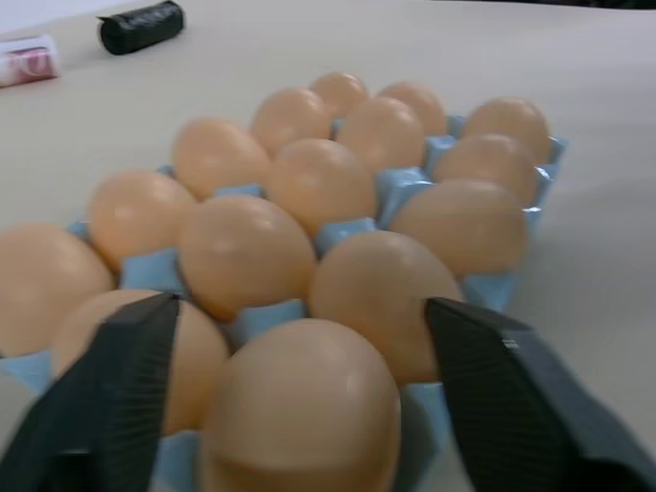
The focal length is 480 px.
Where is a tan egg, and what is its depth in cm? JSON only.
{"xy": [302, 433], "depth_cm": 8.6}
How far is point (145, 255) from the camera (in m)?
0.16
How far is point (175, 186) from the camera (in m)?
0.18
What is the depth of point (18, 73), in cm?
43.2
